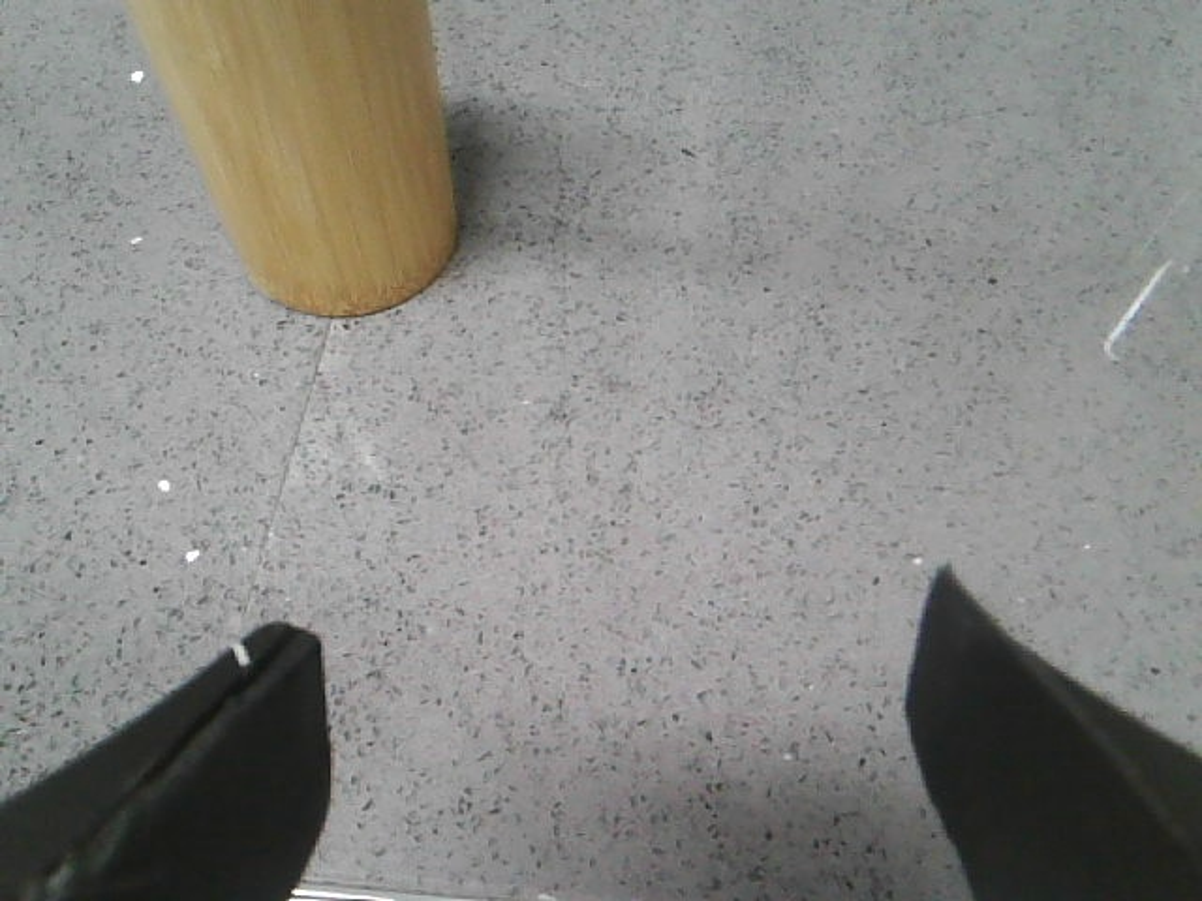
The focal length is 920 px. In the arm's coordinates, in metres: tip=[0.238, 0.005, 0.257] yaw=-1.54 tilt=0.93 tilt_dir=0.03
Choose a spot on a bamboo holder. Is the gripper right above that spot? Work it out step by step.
Bamboo holder: pixel (307, 102)
Where the gripper would land: (621, 859)
Gap right in the picture: about -0.079 m
Gap up in the picture: about 0.173 m
Picture right, in the arm's axes = (cos(yaw), sin(yaw)) = (cos(-1.54), sin(-1.54)) = (0.031, -1.000)
Picture up, in the arm's axes = (-sin(yaw), cos(yaw)) = (1.000, 0.031)
Move = gap right * picture right + gap up * picture up = -0.079 * (0.031, -1.000) + 0.173 * (1.000, 0.031) = (0.171, 0.084) m
Target = tip + move = (0.238, 0.005) + (0.171, 0.084) = (0.409, 0.089) m
Length of the move = sqrt(0.171^2 + 0.084^2) = 0.191 m
Lined up (within 0.02 m)? 0.191 >= 0.02, so no
